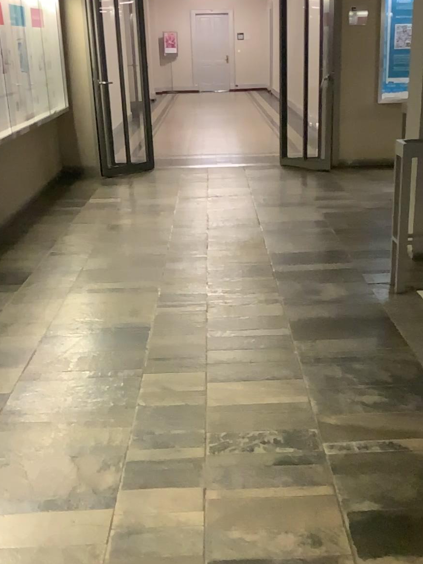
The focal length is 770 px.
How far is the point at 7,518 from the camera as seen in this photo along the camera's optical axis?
2.54 meters

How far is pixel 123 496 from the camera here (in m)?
2.64

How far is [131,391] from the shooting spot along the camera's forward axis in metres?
3.47

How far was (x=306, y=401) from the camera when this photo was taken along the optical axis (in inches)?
130

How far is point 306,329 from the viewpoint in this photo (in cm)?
417

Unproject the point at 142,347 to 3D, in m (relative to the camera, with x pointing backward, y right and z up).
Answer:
(-3.98, -0.36, -0.34)

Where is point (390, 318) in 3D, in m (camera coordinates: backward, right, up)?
(-4.32, 1.01, -0.20)

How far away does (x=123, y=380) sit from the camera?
3.59 m

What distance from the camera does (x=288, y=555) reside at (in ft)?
7.53

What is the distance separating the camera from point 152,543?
7.78 ft

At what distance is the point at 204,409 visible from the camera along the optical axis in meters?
3.27
